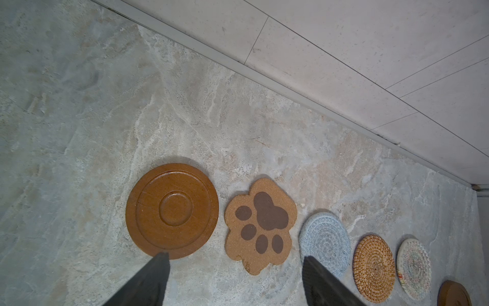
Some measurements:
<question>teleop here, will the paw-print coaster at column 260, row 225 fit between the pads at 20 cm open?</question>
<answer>Yes</answer>
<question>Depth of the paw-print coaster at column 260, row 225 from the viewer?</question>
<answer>Depth: 25.4 cm.</answer>
